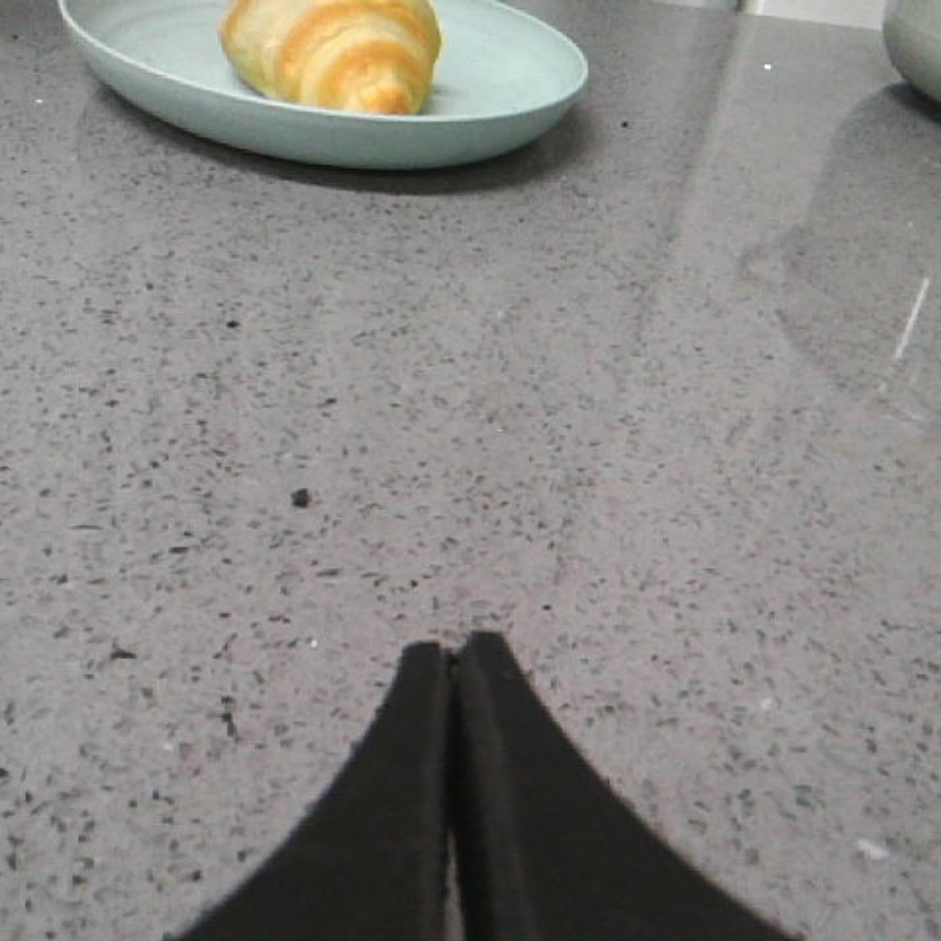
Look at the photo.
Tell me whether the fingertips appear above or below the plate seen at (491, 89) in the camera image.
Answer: Below
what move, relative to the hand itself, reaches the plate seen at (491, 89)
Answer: Right by 1.9 centimetres; up by 7.1 centimetres; forward by 34.8 centimetres
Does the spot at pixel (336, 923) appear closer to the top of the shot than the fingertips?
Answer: No
